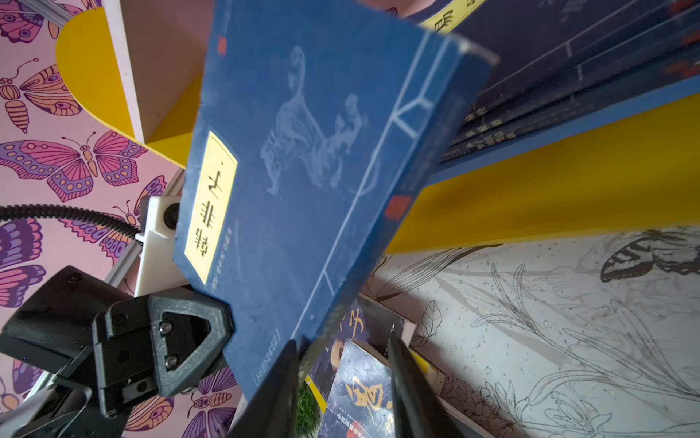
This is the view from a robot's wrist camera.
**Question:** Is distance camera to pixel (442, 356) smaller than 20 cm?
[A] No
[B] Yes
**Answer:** [A] No

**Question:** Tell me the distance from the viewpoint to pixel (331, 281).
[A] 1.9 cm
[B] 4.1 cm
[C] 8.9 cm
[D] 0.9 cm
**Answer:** [C] 8.9 cm

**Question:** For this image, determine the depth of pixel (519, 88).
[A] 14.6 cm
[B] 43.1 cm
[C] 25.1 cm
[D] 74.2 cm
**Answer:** [A] 14.6 cm

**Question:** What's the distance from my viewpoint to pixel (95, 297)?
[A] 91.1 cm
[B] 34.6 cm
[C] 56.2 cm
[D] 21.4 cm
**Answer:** [D] 21.4 cm

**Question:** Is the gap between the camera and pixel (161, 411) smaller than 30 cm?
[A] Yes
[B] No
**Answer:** [B] No

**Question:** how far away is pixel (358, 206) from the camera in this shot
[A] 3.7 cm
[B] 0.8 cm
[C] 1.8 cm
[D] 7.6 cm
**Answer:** [D] 7.6 cm

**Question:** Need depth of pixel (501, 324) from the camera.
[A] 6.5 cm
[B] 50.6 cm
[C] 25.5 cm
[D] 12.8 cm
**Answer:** [C] 25.5 cm

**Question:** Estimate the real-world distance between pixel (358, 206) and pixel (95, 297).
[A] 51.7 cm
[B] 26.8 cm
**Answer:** [B] 26.8 cm

